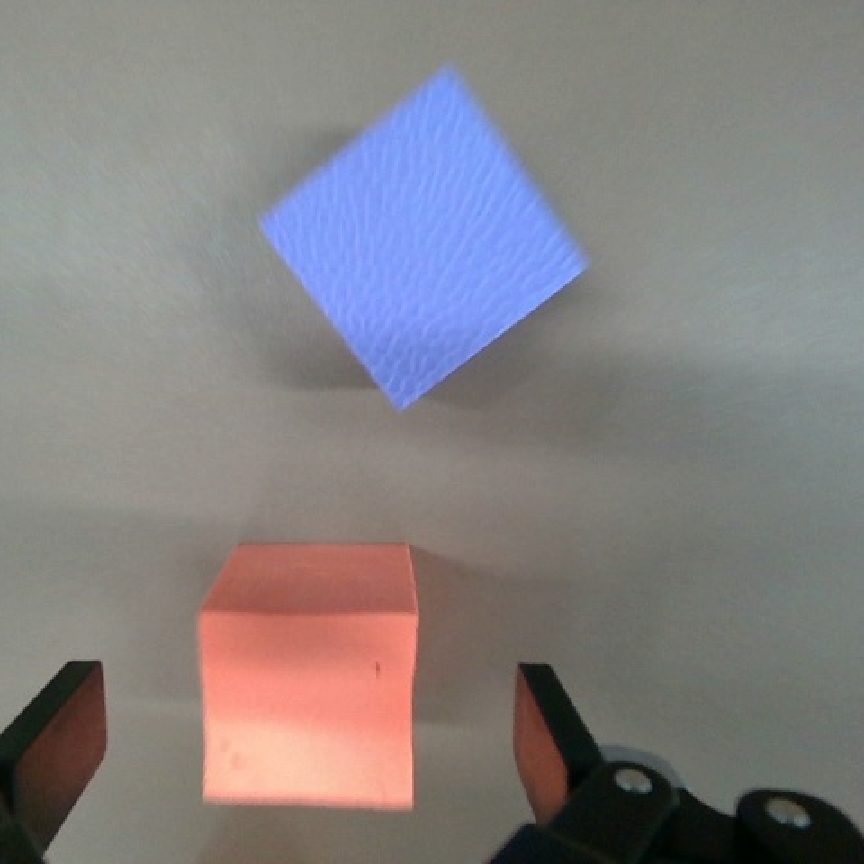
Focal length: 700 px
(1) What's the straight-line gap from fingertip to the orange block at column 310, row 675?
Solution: about 0.041 metres
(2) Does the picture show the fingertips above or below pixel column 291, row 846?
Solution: above
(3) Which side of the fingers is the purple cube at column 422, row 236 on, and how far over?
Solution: 0.028 metres right
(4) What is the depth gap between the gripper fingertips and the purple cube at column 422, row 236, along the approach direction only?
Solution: about 0.020 metres
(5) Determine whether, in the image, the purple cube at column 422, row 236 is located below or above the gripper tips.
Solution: above
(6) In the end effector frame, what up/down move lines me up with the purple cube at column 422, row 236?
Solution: 0.112 metres up
